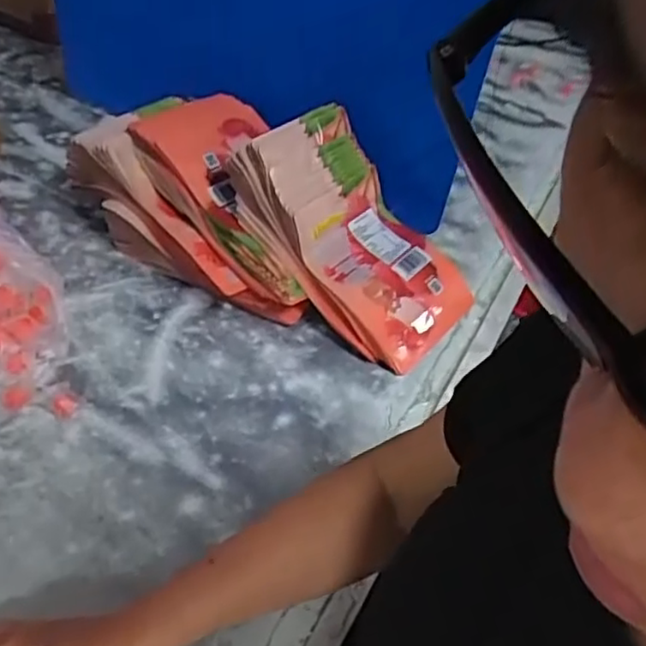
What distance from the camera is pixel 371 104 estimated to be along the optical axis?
2.329 feet

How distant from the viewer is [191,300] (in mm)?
773

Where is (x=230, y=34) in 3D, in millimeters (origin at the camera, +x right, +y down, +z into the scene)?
(-89, -277, 649)

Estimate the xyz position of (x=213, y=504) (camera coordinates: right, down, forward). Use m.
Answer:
(-0.097, 0.162, 0.602)

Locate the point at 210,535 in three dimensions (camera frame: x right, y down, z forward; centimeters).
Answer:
(-9.7, 18.2, 57.9)

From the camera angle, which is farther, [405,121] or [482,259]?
[482,259]

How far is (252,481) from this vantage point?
62.1 cm

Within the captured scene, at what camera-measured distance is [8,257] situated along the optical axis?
659 mm

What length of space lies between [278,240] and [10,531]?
367 mm

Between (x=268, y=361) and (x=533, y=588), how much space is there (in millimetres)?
390

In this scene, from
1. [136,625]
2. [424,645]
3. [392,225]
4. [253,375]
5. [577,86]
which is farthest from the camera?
[577,86]

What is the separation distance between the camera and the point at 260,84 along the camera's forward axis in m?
0.784

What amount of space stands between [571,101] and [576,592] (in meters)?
0.984

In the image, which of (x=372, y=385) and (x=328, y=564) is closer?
(x=328, y=564)

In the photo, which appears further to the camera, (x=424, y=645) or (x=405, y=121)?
(x=405, y=121)

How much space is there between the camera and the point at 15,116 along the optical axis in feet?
3.248

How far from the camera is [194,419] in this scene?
662mm

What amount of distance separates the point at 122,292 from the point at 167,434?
0.666 ft

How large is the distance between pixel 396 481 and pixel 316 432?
0.189 meters

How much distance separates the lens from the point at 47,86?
1068 mm

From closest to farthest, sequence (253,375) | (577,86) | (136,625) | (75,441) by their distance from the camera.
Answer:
(136,625) → (75,441) → (253,375) → (577,86)

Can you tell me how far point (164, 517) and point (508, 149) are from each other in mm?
742

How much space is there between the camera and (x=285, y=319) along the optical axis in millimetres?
753
